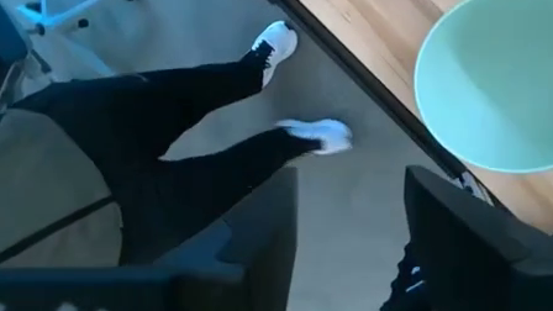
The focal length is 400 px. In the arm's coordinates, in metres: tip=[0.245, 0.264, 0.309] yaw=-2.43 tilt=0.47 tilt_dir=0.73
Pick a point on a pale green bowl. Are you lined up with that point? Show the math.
Pale green bowl: pixel (522, 77)
Where the gripper would land: (482, 29)
Error right in the picture ≈ 0.039 m
Error up in the picture ≈ -0.043 m
Picture right, in the arm's axes = (cos(yaw), sin(yaw)) = (cos(-2.43), sin(-2.43)) = (-0.757, -0.653)
Picture up, in the arm's axes = (-sin(yaw), cos(yaw)) = (0.653, -0.757)
Move = error right * picture right + error up * picture up = 0.039 * (-0.757, -0.653) + (-0.043) * (0.653, -0.757) = (-0.058, 0.007) m
Target = tip + move = (0.245, 0.264) + (-0.058, 0.007) = (0.187, 0.271) m
Distance to move = sqrt((-0.058)^2 + 0.007^2) = 0.058 m
Lined up (within 0.02 m)? 0.058 >= 0.02, so no
